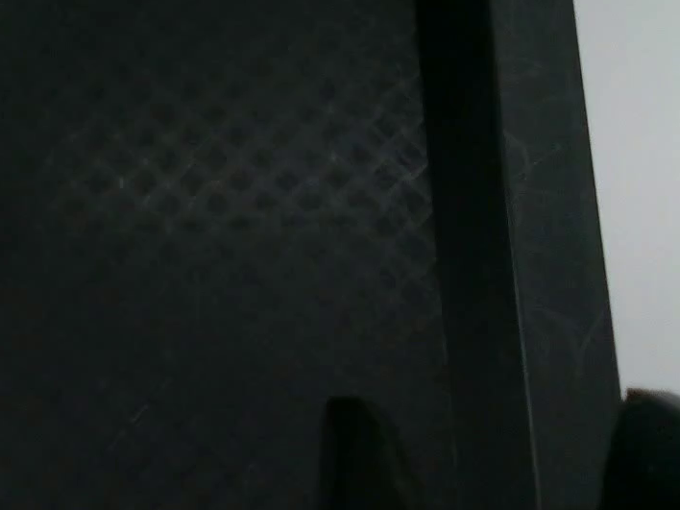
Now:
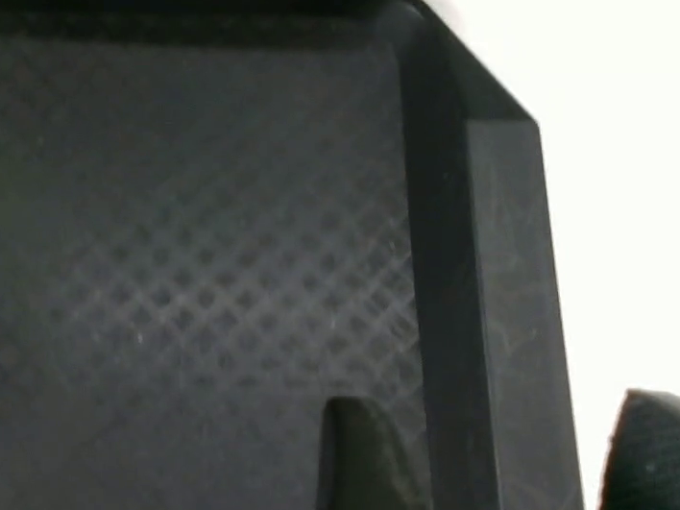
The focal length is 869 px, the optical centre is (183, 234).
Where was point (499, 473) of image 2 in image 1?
[519, 302]
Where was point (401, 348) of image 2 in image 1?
[409, 177]
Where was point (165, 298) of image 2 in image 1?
[148, 139]
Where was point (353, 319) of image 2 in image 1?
[356, 149]
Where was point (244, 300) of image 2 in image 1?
[234, 136]
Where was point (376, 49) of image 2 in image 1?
out of view
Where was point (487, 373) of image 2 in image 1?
[505, 194]
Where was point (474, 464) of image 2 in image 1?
[492, 294]
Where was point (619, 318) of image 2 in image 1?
[652, 134]
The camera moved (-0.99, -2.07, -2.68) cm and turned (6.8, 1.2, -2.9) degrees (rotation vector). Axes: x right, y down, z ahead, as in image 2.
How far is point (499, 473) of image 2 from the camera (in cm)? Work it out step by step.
Match in image 1: (519, 302)
Lens distortion: small
Corrected for the turn = (519, 302) rotated by (-6.8, -1.2, 2.9) degrees = (497, 423)
Shift in y = 423 − 473 = -50 px
Pixels from centre = 423 − 234 = 189 px
Depth = (focal length × move down − pixels from centre × move ahead) / shift = (869 × (-2.07) − 189 × (-2.68)) / (-50) = (-1798.83 − (-506.52)) / (-50) = -1292.31 / (-50) = 25.8 cm
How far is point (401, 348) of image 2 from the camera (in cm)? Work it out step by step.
Match in image 1: (409, 177)
Lens distortion: small
Corrected for the turn = (409, 177) rotated by (-6.8, -1.2, 2.9) degrees = (390, 291)
Shift in y = 291 − 348 = -57 px
Pixels from centre = 291 − 234 = 57 px
Depth = (focal length × move down − pixels from centre × move ahead) / shift = (869 × (-2.07) − 57 × (-2.68)) / (-57) = (-1798.83 − (-152.76)) / (-57) = -1646.07 / (-57) = 28.9 cm
